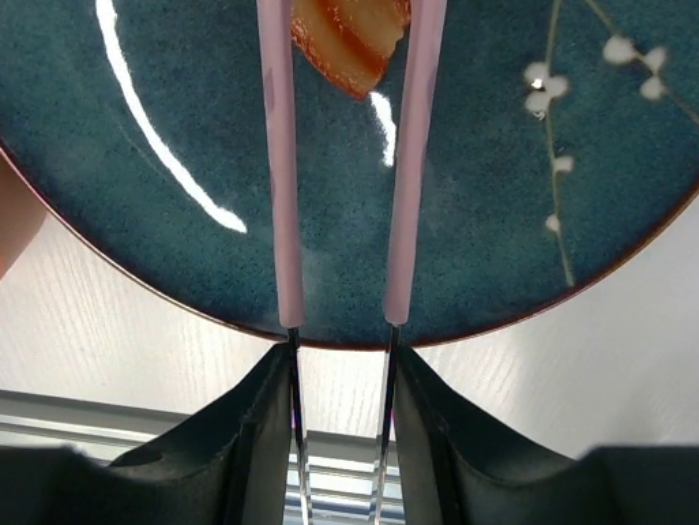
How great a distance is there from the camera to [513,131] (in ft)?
0.55

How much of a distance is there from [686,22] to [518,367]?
16.2cm

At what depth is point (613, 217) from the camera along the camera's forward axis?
6.55 inches

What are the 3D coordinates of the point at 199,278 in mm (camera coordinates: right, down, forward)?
(-55, 6, 197)

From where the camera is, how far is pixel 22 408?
311 mm

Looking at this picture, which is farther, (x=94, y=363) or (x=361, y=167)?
(x=94, y=363)

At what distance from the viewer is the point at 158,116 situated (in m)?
0.17

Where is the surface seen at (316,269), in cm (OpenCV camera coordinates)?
(-1.2, 0.3, 20.0)

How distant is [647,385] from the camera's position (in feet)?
0.83

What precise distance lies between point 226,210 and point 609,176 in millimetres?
126

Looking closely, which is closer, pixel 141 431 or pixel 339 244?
pixel 339 244

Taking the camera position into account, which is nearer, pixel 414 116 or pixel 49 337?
pixel 414 116

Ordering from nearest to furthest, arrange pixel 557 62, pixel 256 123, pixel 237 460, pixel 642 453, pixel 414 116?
pixel 642 453
pixel 237 460
pixel 414 116
pixel 557 62
pixel 256 123

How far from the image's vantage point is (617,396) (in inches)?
10.31

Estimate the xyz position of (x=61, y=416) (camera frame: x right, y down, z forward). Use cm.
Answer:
(-17.2, 9.2, 31.3)

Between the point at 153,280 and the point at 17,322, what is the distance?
0.380ft

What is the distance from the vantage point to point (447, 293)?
195mm

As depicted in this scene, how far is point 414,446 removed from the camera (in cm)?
9.5

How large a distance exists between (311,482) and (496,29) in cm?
28.6

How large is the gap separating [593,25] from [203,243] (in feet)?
0.46

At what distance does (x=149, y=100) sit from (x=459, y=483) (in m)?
0.15

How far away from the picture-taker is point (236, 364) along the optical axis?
10.52 inches

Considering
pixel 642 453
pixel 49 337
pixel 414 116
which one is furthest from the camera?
pixel 49 337
